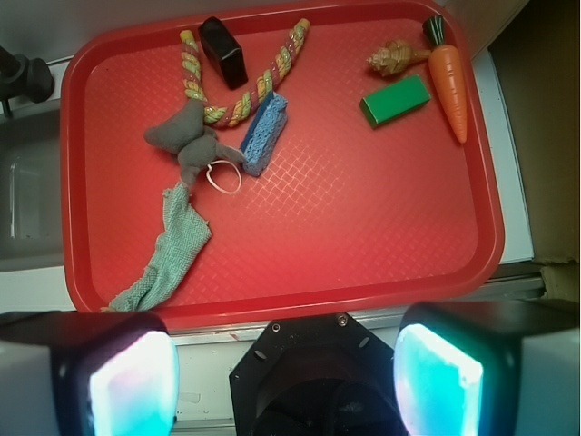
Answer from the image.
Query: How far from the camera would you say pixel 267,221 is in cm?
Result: 30.2 cm
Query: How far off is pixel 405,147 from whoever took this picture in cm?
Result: 30.6 cm
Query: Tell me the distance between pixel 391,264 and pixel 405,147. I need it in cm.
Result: 12.1 cm
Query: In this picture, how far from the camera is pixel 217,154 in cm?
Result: 28.7 cm
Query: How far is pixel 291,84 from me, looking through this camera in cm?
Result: 31.4 cm
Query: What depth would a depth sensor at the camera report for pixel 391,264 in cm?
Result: 29.6 cm
